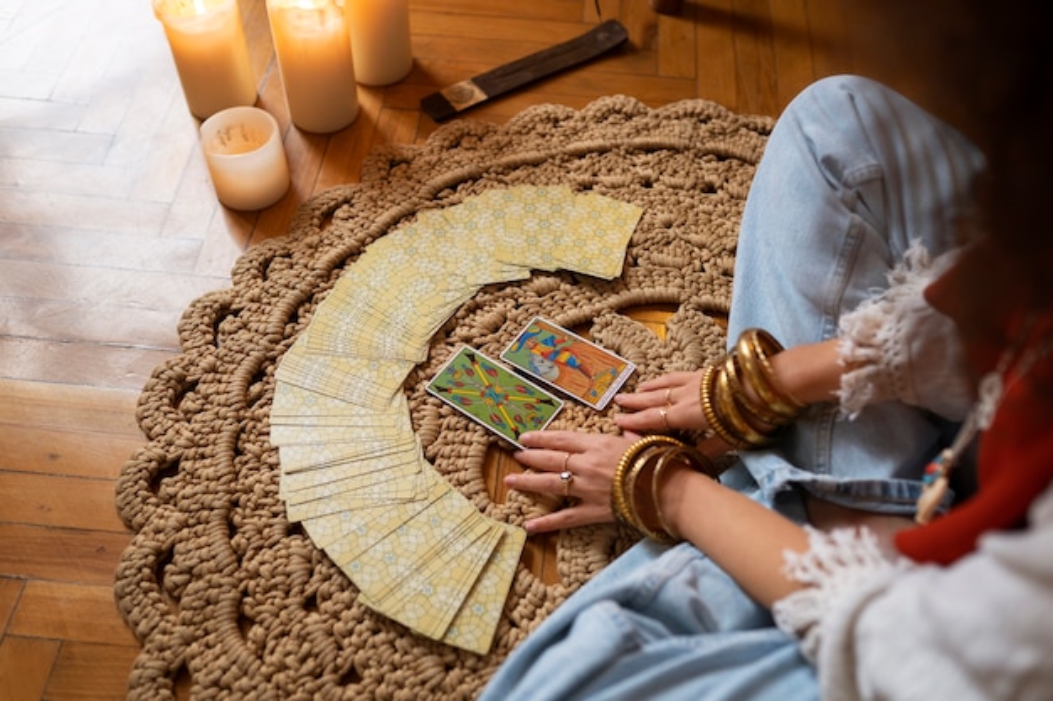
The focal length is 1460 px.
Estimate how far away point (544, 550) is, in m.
1.123
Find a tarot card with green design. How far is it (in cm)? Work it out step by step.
Pixel: (493, 395)
Opposite edges: (439, 370), (550, 421)
Size in pixels = sqrt((550 - 439)^2 + (421 - 370)^2) = 122 px
Real size: about 10.0 cm
Distance from the camera = focal length * real size / size in pixels = 1460 * 10.0 / 122 = 119.7 cm
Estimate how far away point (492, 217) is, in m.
1.317
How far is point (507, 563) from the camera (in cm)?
110.4
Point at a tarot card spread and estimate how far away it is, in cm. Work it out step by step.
Pixel: (372, 419)
Opposite edges: (362, 597), (493, 190)
Size in pixels = sqrt((493 - 362)^2 + (597 - 190)^2) = 428 px
Real size: about 34.9 cm
Distance from the camera = focal length * real size / size in pixels = 1460 * 34.9 / 428 = 119.1 cm
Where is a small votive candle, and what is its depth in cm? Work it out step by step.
Pixel: (246, 158)
Opposite edges: (229, 108), (263, 207)
Size in pixels = sqrt((263 - 229)^2 + (207 - 108)^2) = 105 px
Real size: about 9.5 cm
Distance from the camera = focal length * real size / size in pixels = 1460 * 9.5 / 105 = 132.1 cm
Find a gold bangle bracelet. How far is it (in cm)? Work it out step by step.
Pixel: (623, 471)
Opposite edges: (614, 516), (650, 436)
Size in pixels = sqrt((650 - 614)^2 + (516 - 436)^2) = 88 px
Real size: about 6.4 cm
Distance from the camera = focal length * real size / size in pixels = 1460 * 6.4 / 88 = 106.2 cm
